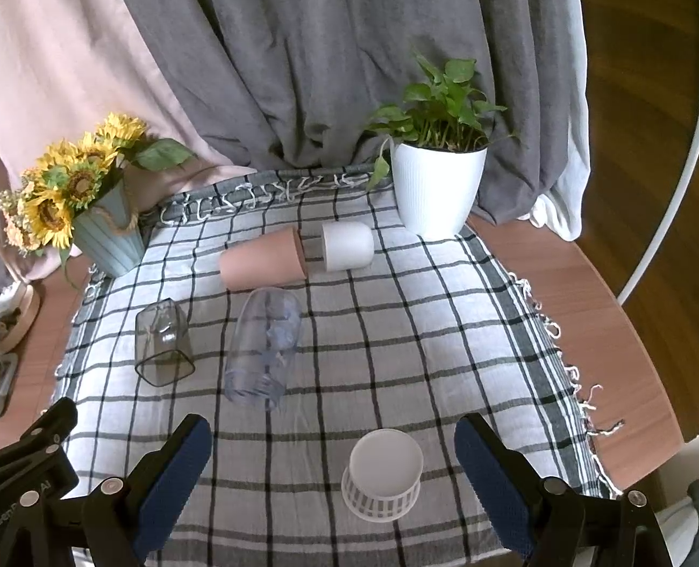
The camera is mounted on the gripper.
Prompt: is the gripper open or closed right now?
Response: it's open

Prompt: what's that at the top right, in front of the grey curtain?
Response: it's a green leafy plant in a white pot.

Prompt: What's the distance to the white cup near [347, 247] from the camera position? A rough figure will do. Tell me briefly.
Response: Relative to the camera, the white cup near [347, 247] sits at a depth of 17 in.

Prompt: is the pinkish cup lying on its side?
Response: yes, it is

